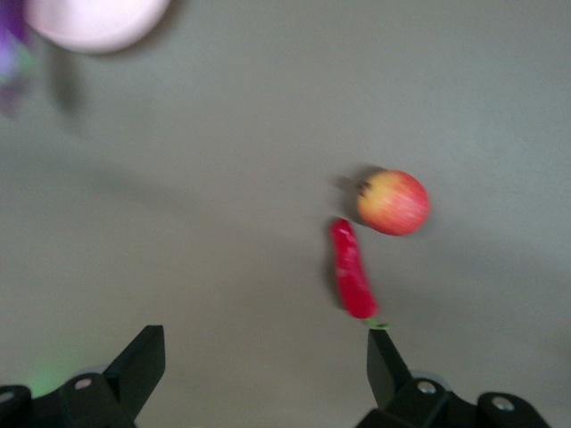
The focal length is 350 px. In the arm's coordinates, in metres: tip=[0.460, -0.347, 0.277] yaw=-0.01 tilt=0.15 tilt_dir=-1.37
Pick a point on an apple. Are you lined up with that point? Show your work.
Apple: at (393, 202)
Going straight down, the gripper lands at: (272, 215)
Offset right in the picture ≈ 0.131 m
Offset up in the picture ≈ 0.025 m
Picture right, in the arm's axes = (cos(yaw), sin(yaw)) = (cos(-0.01), sin(-0.01)) = (1.000, -0.010)
Picture up, in the arm's axes = (-sin(yaw), cos(yaw)) = (0.010, 1.000)
Move = offset right * picture right + offset up * picture up = 0.131 * (1.000, -0.010) + 0.025 * (0.010, 1.000) = (0.131, 0.024) m
Target = tip + move = (0.460, -0.347) + (0.131, 0.024) = (0.591, -0.323) m
Distance to move = sqrt(0.131^2 + 0.024^2) = 0.133 m
Lined up (within 0.02 m)? 0.133 >= 0.02, so no
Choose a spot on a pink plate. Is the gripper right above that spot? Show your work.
Pink plate: at (82, 26)
Going straight down, the gripper lands at: (272, 215)
Offset right in the picture ≈ -0.196 m
Offset up in the picture ≈ 0.217 m
Picture right, in the arm's axes = (cos(yaw), sin(yaw)) = (cos(-0.01), sin(-0.01)) = (1.000, -0.010)
Picture up, in the arm's axes = (-sin(yaw), cos(yaw)) = (0.010, 1.000)
Move = offset right * picture right + offset up * picture up = -0.196 * (1.000, -0.010) + 0.217 * (0.010, 1.000) = (-0.194, 0.219) m
Target = tip + move = (0.460, -0.347) + (-0.194, 0.219) = (0.266, -0.128) m
Distance to move = sqrt((-0.194)^2 + 0.219^2) = 0.293 m
Lined up (within 0.02 m)? 0.293 >= 0.02, so no
